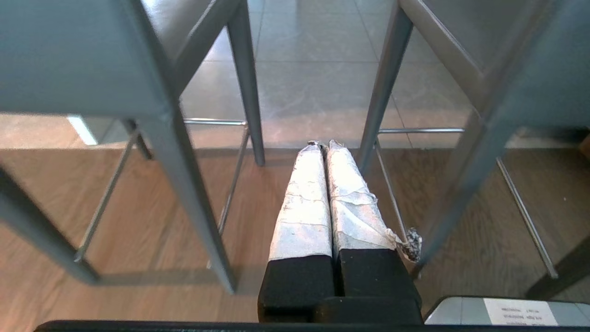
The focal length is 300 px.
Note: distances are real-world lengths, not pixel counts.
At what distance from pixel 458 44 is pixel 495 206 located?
67.9cm

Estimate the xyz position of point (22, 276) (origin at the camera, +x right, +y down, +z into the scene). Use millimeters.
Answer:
(-678, 259, 724)

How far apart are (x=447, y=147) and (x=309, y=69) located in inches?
26.81

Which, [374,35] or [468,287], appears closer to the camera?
[468,287]

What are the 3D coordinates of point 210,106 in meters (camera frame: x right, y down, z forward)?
(-0.343, -0.253, 1.171)

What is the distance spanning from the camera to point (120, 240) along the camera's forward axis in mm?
790

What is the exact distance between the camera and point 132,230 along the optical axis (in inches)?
31.89

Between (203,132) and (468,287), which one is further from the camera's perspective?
(203,132)

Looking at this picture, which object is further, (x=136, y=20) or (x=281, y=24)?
(x=281, y=24)

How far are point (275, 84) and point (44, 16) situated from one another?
3.503 feet

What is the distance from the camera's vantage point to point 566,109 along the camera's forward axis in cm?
30.5

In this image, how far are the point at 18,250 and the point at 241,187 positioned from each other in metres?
0.598

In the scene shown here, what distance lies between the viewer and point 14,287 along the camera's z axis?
2.321 feet

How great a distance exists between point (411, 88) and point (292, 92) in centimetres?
50.9

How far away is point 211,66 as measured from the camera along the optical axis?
1368 mm

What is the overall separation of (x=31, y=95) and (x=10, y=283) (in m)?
0.679

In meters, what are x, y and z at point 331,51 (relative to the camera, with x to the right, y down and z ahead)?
(0.163, -0.584, 1.458)

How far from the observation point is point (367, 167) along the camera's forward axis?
0.958 meters

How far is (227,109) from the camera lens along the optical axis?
1164 mm

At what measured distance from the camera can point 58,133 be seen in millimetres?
1045

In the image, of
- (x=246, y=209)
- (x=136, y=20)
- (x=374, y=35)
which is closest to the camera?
(x=136, y=20)

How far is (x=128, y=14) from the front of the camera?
24.1 cm

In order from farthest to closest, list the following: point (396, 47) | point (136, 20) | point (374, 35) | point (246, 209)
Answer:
1. point (374, 35)
2. point (246, 209)
3. point (396, 47)
4. point (136, 20)
